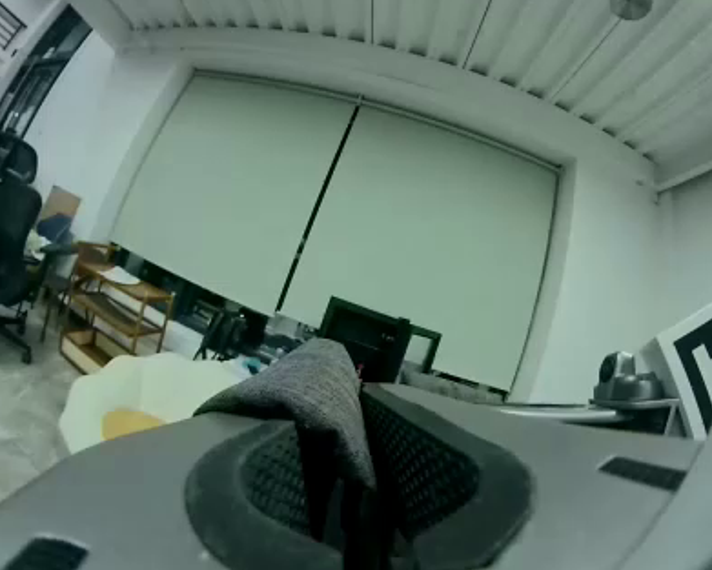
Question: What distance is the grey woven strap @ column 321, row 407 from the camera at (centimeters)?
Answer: 9 cm

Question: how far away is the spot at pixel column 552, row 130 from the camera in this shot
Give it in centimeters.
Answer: 158 cm

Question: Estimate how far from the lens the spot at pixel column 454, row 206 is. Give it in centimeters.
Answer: 182 cm

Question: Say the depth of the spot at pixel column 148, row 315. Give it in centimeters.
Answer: 176 cm

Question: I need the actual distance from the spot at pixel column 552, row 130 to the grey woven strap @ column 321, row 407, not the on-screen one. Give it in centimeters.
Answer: 239 cm

